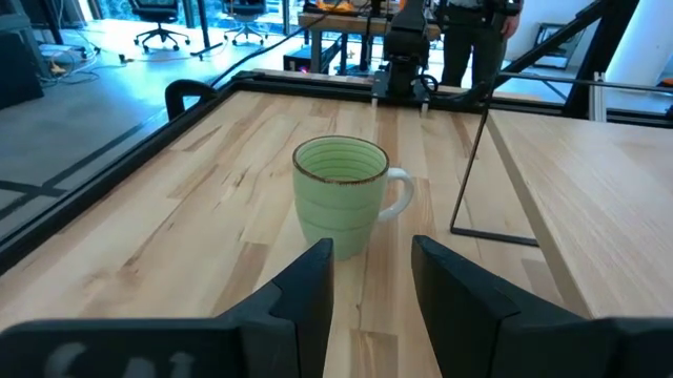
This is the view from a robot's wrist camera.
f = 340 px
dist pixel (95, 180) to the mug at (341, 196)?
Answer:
32.7 centimetres
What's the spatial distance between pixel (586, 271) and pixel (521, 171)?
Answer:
8.8 centimetres
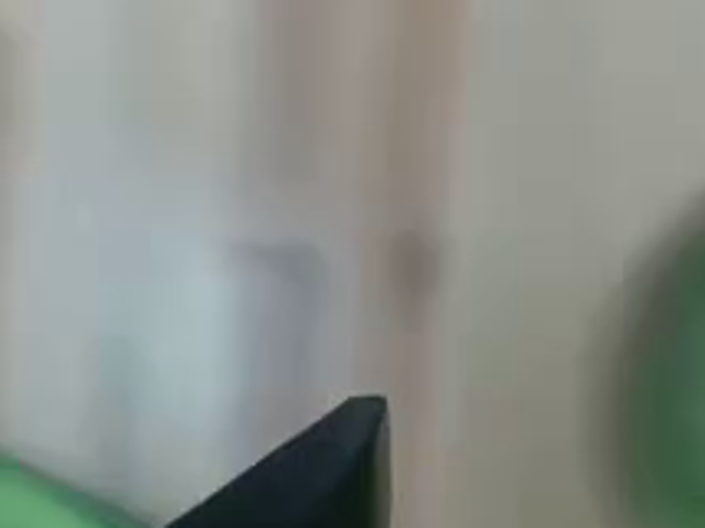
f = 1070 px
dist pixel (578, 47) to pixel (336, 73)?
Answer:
17.2 centimetres
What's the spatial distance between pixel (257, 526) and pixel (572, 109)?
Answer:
21.3 centimetres
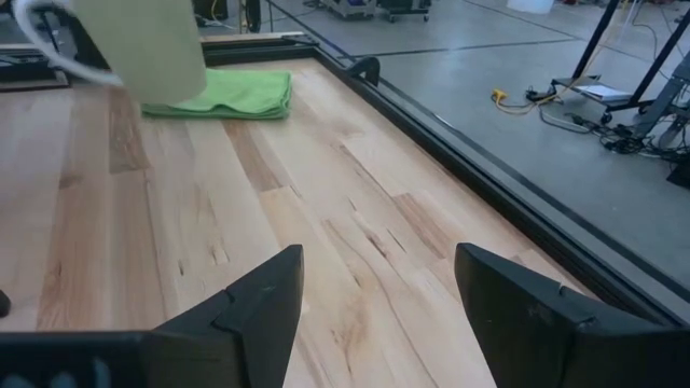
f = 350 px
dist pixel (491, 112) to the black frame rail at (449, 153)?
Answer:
248.2 centimetres
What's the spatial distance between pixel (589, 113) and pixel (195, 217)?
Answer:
322.5 centimetres
